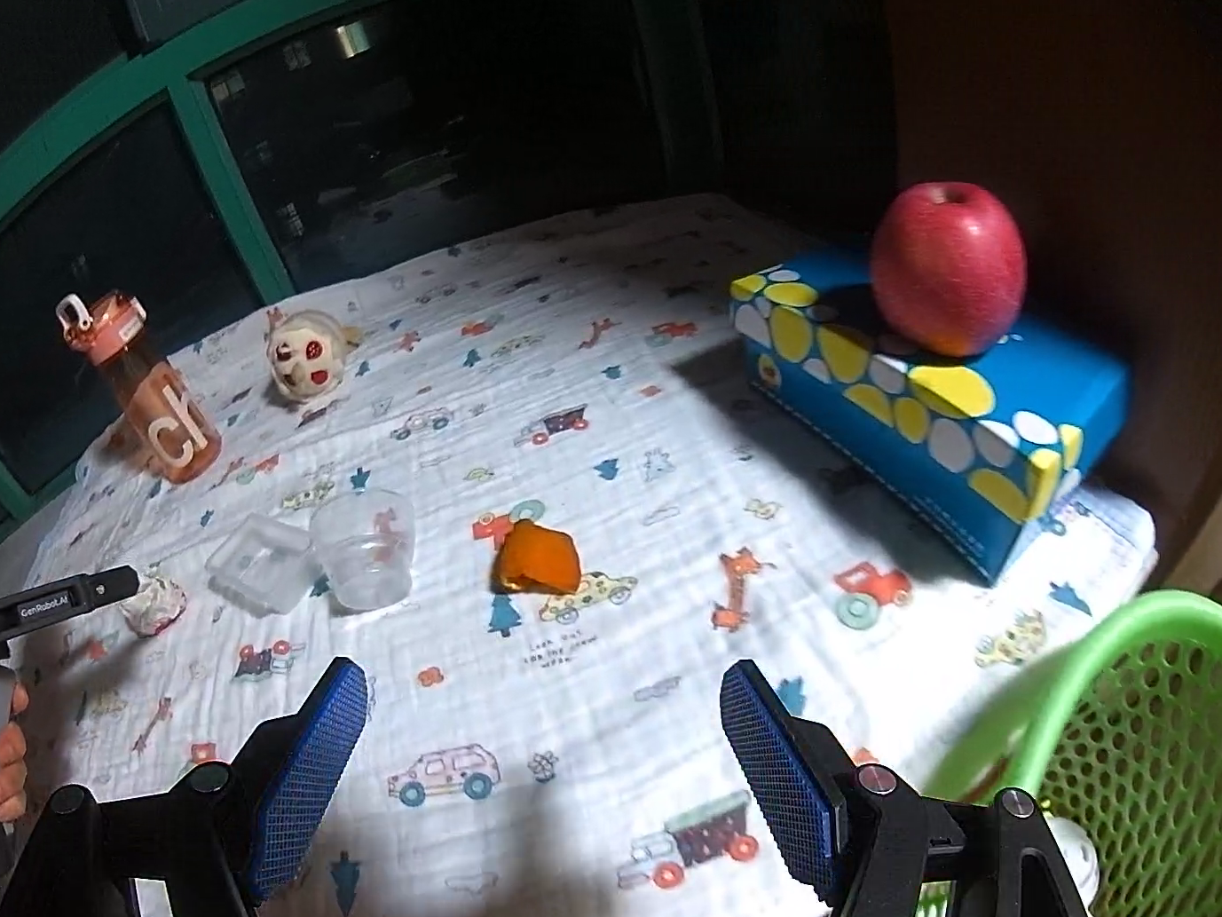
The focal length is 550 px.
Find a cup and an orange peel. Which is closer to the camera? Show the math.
Cup: at (364, 549), depth ~ 33.8 cm
Orange peel: at (537, 559), depth ~ 28.6 cm
Compare the depths: 28.6 < 33.8
Closer: orange peel
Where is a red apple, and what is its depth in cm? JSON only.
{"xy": [948, 269], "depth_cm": 16.9}
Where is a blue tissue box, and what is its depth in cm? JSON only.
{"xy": [930, 402], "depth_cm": 19.8}
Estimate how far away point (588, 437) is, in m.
0.371
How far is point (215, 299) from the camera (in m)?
0.600
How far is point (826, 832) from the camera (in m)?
0.064
